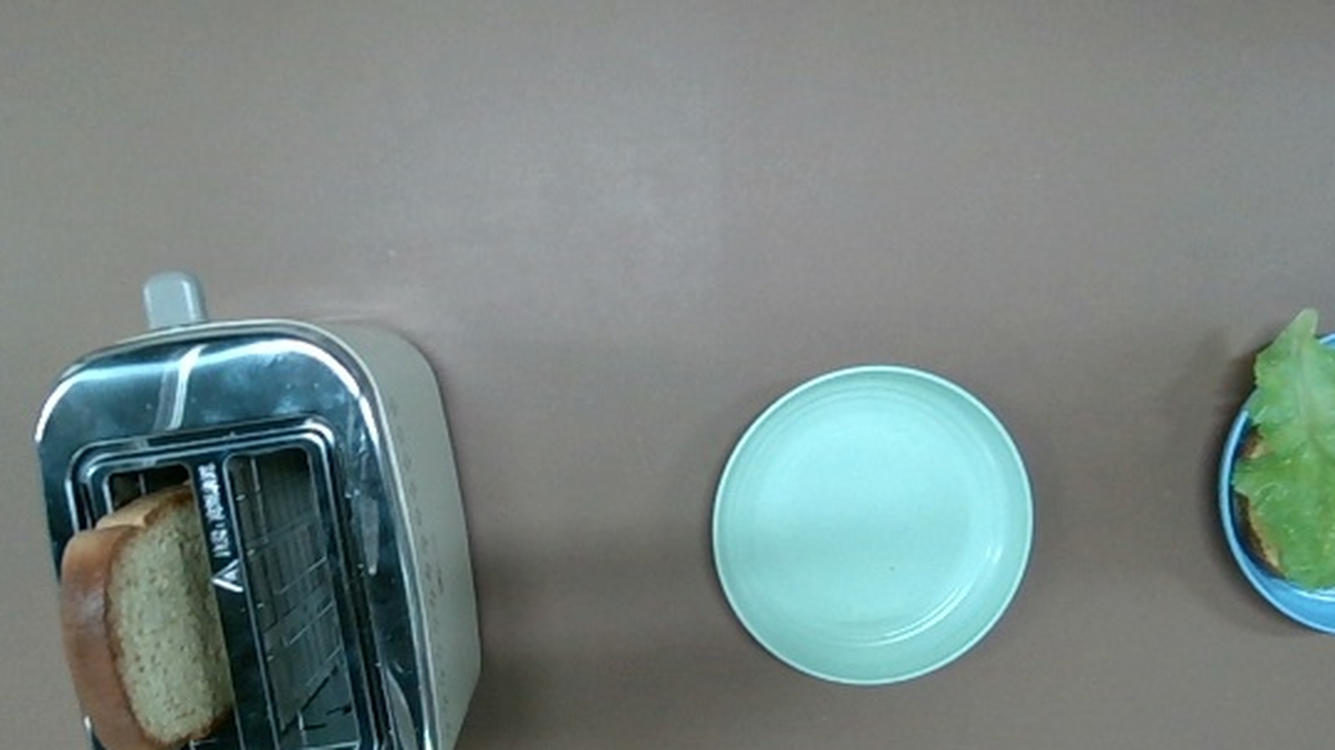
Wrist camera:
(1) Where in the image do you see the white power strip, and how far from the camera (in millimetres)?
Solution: Not in frame
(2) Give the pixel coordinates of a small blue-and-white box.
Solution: Not in the image
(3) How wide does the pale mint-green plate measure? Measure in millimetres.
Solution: 200
